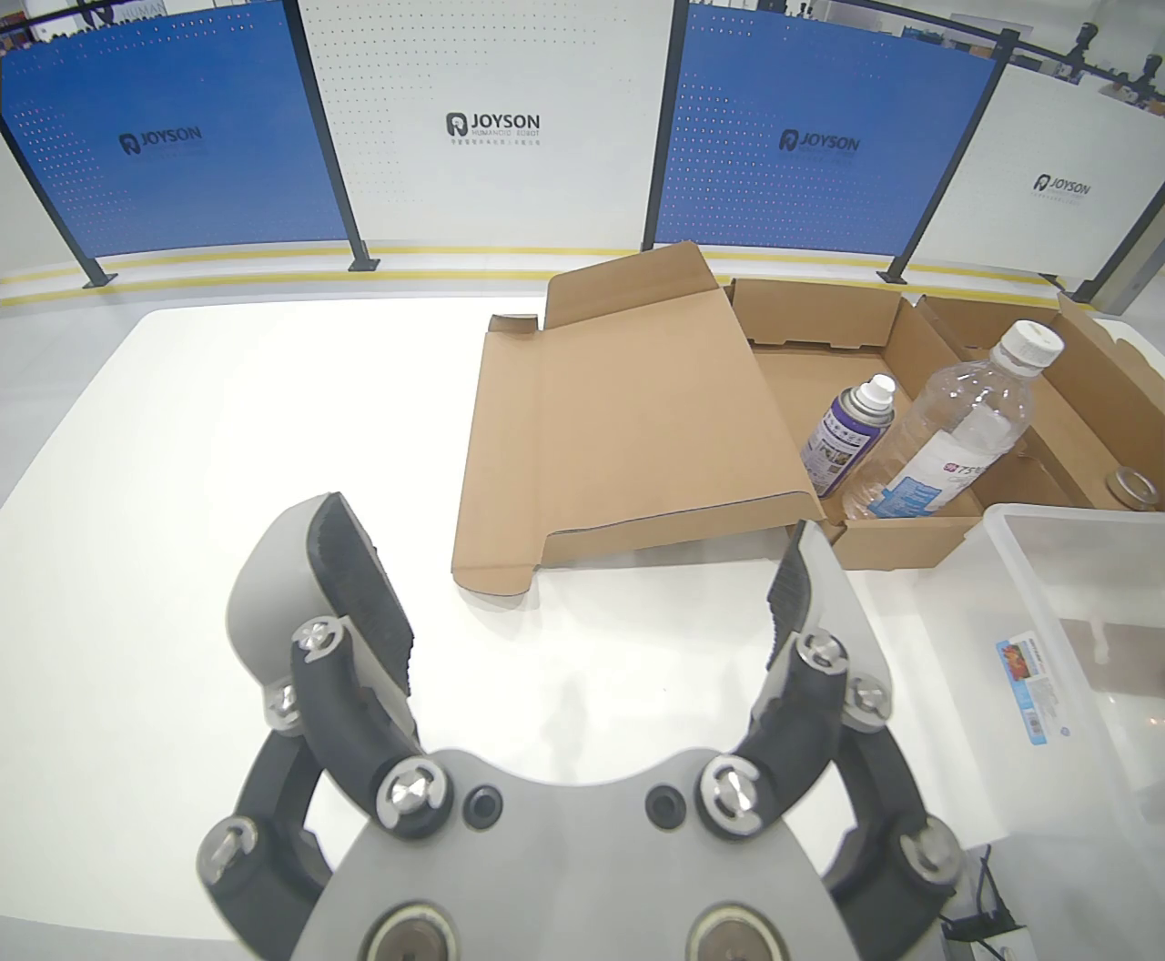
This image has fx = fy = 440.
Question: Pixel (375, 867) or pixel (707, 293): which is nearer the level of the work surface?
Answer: Pixel (707, 293).

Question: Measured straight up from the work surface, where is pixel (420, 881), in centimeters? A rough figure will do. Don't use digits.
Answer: Twenty-three centimetres.

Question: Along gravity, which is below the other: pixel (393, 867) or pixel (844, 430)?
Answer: Pixel (844, 430).

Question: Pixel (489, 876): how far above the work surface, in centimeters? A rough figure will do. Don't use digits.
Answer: Twenty-three centimetres.

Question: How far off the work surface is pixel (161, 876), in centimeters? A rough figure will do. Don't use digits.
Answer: Zero centimetres.

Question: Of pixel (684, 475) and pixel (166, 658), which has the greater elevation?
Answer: Pixel (684, 475).

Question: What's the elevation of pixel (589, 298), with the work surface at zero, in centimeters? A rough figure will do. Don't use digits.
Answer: Four centimetres.

